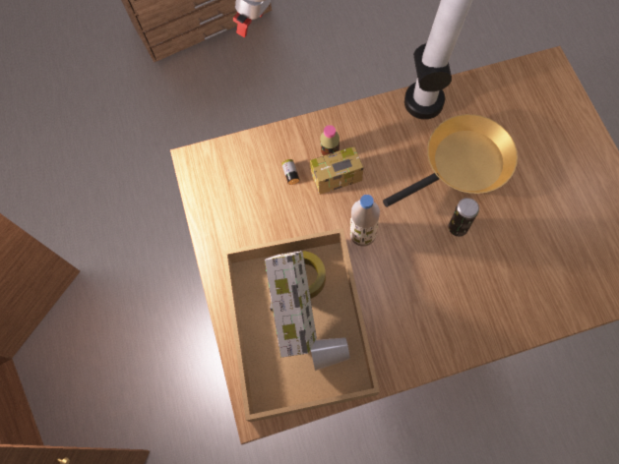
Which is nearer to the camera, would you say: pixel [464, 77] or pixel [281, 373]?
Pixel [281, 373].

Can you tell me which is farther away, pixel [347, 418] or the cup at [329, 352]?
Pixel [347, 418].

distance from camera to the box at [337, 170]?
1.48 metres.

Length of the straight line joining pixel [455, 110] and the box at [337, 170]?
0.41 metres.

